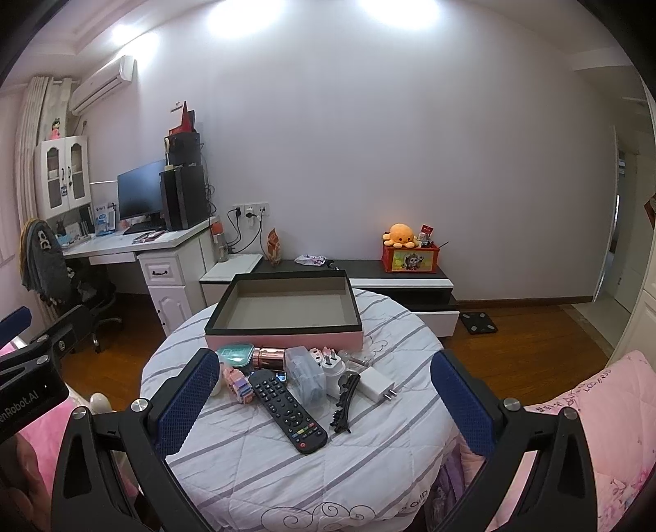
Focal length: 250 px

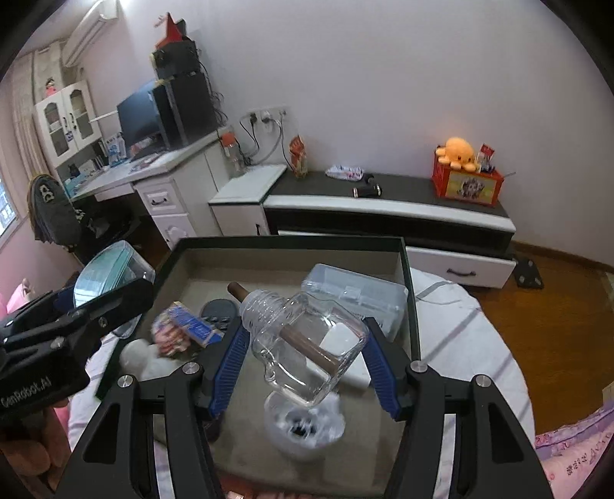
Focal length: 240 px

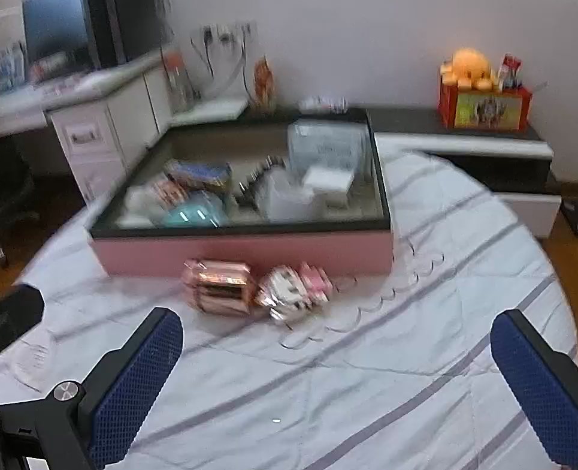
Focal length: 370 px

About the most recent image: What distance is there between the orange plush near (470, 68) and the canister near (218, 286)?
119.6 cm
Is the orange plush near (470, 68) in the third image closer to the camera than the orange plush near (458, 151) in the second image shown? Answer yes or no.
no
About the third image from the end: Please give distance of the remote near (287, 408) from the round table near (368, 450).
12.5 cm
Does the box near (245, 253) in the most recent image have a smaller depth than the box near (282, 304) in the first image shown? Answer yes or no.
yes
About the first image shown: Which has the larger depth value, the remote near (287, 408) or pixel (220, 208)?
pixel (220, 208)
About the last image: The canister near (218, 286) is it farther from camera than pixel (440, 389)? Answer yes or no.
yes
